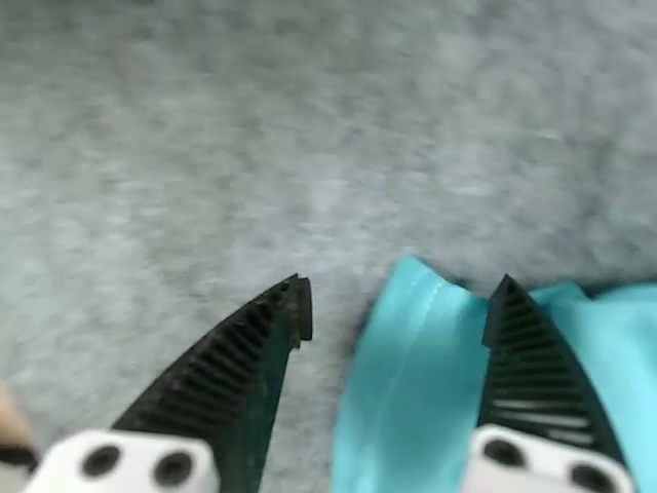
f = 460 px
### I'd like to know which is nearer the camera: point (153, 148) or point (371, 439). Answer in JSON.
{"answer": "point (153, 148)"}

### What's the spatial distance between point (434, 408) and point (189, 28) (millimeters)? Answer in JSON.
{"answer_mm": 121}

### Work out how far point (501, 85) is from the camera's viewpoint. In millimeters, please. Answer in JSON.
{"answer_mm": 110}

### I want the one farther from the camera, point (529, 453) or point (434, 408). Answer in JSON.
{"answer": "point (434, 408)"}

